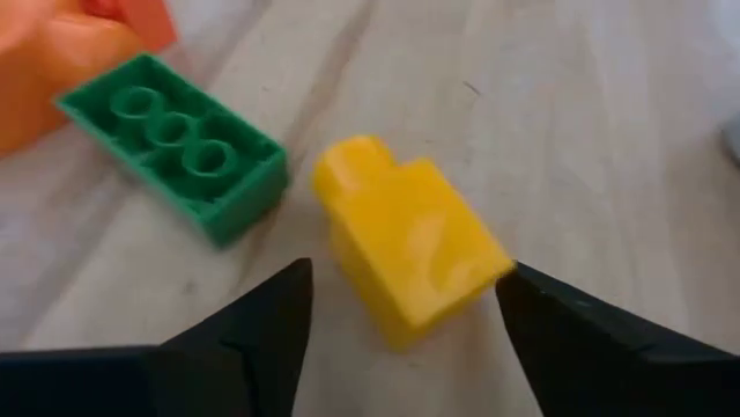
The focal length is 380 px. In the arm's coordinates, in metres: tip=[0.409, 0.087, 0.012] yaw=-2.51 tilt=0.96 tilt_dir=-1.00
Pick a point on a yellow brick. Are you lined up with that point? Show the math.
Yellow brick: pixel (412, 236)
Where the gripper would land if lowered vertically: (410, 275)
Offset right in the picture: about -0.004 m
Offset up in the picture: about -0.002 m
Picture right, in the arm's axes = (cos(yaw), sin(yaw)) = (cos(-2.51), sin(-2.51)) = (-0.807, -0.590)
Picture up, in the arm's axes = (-sin(yaw), cos(yaw)) = (0.590, -0.807)
Move = offset right * picture right + offset up * picture up = -0.004 * (-0.807, -0.590) + (-0.002) * (0.590, -0.807) = (0.002, 0.004) m
Target = tip + move = (0.409, 0.087) + (0.002, 0.004) = (0.411, 0.091) m
Distance to move = sqrt(0.002^2 + 0.004^2) = 0.004 m
Lined up (within 0.02 m)? 0.004 < 0.02, so yes
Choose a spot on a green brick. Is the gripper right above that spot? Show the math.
Green brick: pixel (174, 138)
Where the gripper would land if lowered vertically: (410, 275)
Offset right in the picture: about -0.073 m
Offset up in the picture: about 0.036 m
Picture right, in the arm's axes = (cos(yaw), sin(yaw)) = (cos(-2.51), sin(-2.51)) = (-0.807, -0.590)
Picture up, in the arm's axes = (-sin(yaw), cos(yaw)) = (0.590, -0.807)
Move = offset right * picture right + offset up * picture up = -0.073 * (-0.807, -0.590) + 0.036 * (0.590, -0.807) = (0.080, 0.014) m
Target = tip + move = (0.409, 0.087) + (0.080, 0.014) = (0.489, 0.101) m
Distance to move = sqrt(0.080^2 + 0.014^2) = 0.081 m
Lined up (within 0.02 m)? 0.081 >= 0.02, so no
